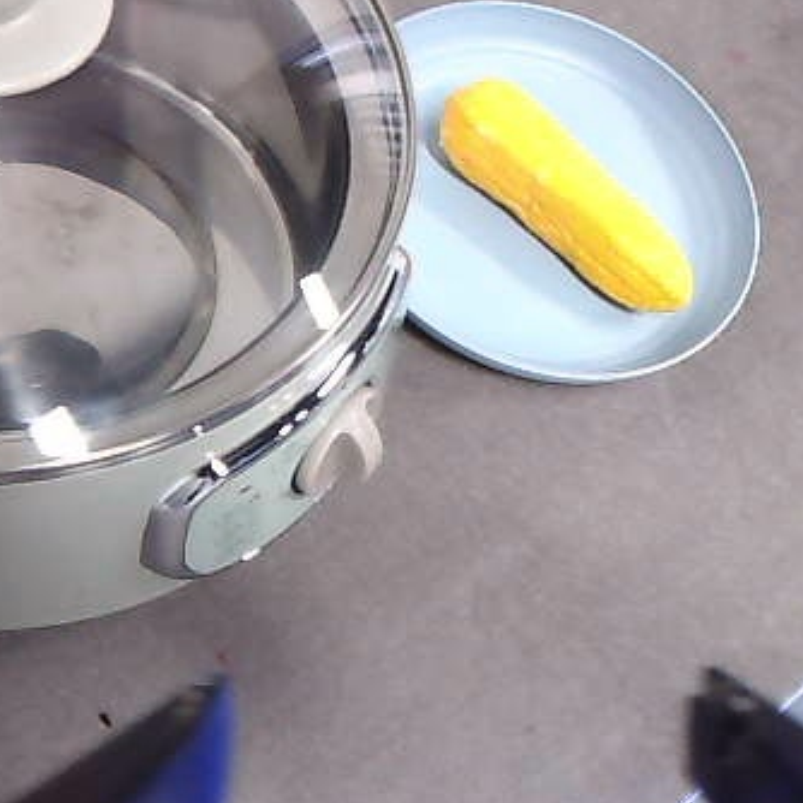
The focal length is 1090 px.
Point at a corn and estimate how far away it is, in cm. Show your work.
Location: (501, 138)
Endpoints: (452, 95), (684, 304)
Size in pixels = √((684 - 452)² + (304 - 95)²) = 312 px
Physical size ≈ 13.4 cm
Distance = focal length · physical size / size in pixels = 1090 · 13.4 / 312 = 46.8 cm
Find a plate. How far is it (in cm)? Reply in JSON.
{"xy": [489, 292], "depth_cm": 46.9}
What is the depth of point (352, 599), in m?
0.406
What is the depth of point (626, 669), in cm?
42.1
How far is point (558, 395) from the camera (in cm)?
46.3
